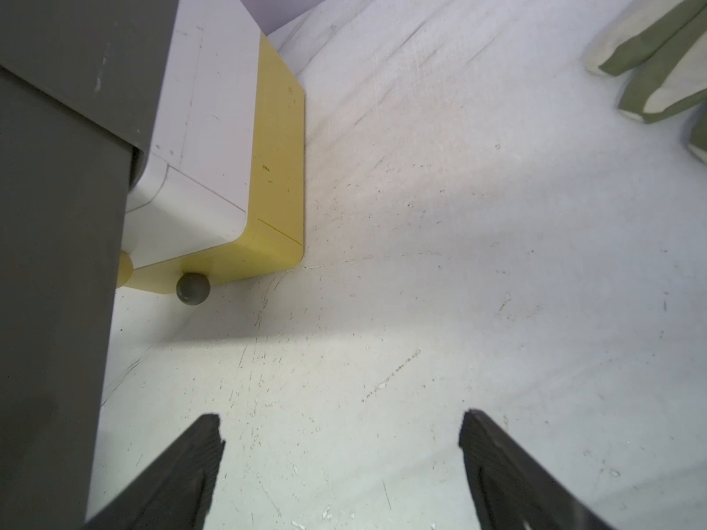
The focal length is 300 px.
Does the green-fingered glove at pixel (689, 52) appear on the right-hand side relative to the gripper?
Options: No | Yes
Yes
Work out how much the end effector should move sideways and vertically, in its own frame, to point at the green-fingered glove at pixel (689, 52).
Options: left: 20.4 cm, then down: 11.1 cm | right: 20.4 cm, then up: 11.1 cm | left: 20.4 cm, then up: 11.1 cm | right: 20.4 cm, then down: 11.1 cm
right: 20.4 cm, then up: 11.1 cm
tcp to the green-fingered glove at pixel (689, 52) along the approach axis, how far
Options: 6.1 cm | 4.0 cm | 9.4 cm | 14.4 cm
14.4 cm
